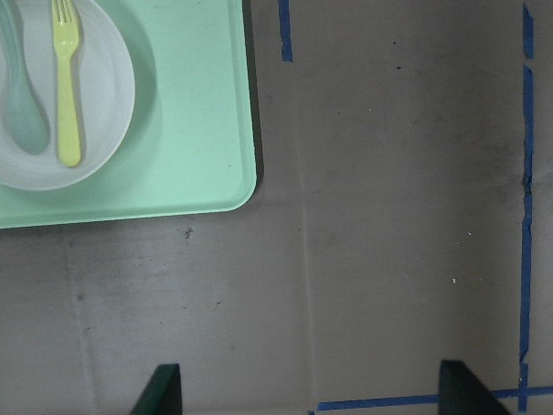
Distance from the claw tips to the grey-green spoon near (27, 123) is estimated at 39.8cm.
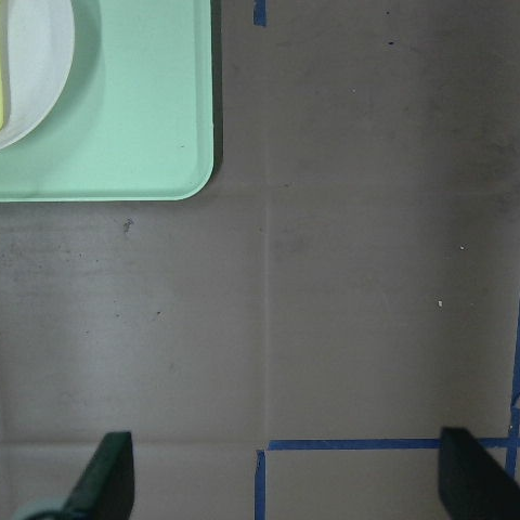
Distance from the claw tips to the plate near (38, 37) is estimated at 39.0cm.
